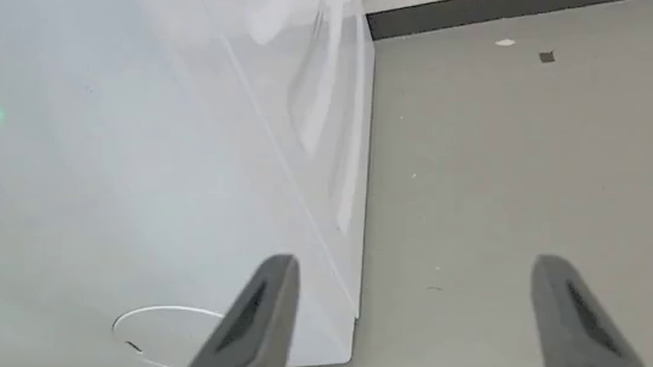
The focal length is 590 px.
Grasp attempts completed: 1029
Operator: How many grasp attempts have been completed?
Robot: 1029 grasp attempts
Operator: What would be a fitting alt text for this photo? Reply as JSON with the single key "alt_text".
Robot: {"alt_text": "Two gripper fingers in front of a glossy white surface beside a plain floor with a few small scraps on it"}
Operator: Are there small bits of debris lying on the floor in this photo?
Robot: Yes, a few small bits are scattered on the floor.
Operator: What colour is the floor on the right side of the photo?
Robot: The floor is grey.
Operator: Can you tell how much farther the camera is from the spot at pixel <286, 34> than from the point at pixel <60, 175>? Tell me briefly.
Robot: Looks like 10.5 centimeters.
